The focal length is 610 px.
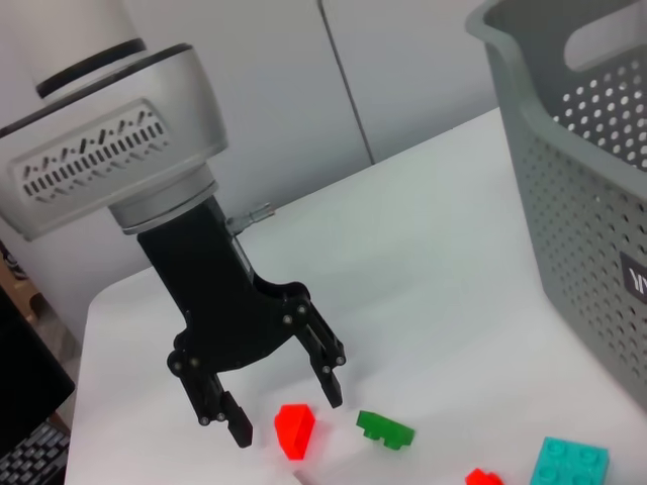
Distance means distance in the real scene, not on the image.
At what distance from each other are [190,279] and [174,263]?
12 mm

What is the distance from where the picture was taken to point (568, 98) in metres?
0.39

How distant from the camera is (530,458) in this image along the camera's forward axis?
0.33m

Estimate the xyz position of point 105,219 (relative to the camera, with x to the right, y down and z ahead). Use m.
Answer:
(-0.234, -0.027, 0.643)

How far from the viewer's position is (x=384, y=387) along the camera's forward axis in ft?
1.34

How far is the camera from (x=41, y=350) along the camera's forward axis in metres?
0.68

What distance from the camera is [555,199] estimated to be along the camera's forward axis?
0.32m

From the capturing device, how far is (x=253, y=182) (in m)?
0.67

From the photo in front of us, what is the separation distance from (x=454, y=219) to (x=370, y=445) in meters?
0.23

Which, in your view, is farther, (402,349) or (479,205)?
(479,205)

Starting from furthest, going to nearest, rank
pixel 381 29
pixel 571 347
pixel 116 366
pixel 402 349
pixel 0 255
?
pixel 0 255 → pixel 381 29 → pixel 116 366 → pixel 402 349 → pixel 571 347

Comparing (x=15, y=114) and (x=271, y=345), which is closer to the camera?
(x=271, y=345)

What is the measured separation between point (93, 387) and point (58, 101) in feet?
1.08

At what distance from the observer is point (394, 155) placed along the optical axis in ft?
2.31

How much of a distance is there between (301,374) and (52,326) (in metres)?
1.98

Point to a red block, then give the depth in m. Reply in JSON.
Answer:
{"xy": [295, 429], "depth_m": 0.383}

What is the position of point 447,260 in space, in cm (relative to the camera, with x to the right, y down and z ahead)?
(9.4, 1.2, 49.2)

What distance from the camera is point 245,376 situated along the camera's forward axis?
46.6 centimetres
